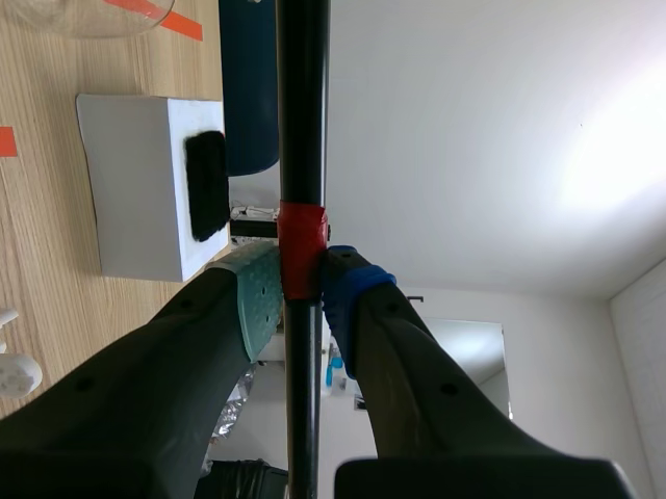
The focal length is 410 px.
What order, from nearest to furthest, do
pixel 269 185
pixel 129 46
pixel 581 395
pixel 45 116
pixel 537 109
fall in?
pixel 45 116
pixel 129 46
pixel 537 109
pixel 269 185
pixel 581 395

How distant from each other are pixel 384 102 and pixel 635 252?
72.39 inches

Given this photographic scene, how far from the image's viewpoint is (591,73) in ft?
4.866

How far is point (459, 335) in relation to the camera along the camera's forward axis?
2.823 metres

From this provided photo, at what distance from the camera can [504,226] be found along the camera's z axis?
2251 mm

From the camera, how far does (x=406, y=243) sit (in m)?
2.477

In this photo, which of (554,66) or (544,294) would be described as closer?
(554,66)

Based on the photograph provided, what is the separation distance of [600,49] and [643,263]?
64.94 inches

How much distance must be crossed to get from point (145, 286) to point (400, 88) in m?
1.409

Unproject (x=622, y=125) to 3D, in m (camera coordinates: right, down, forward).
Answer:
(1.163, -0.503, 1.650)

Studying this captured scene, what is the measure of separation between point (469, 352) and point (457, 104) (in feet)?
5.819

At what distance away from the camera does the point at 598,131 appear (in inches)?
66.25

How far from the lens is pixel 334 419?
2427 mm

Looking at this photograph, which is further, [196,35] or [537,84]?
[537,84]

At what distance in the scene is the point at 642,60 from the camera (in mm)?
1430

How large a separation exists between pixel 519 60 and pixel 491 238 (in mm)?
1114

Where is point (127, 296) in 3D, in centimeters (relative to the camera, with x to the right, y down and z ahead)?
(-21.3, 5.0, 40.6)

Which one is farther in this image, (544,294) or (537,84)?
(544,294)

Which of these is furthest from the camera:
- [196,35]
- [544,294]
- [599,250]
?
[544,294]

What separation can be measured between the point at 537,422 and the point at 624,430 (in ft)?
1.811

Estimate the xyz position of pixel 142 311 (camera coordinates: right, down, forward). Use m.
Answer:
(-0.213, 0.069, 0.435)

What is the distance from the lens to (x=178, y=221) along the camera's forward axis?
1.124 feet

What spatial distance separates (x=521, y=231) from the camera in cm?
227.9
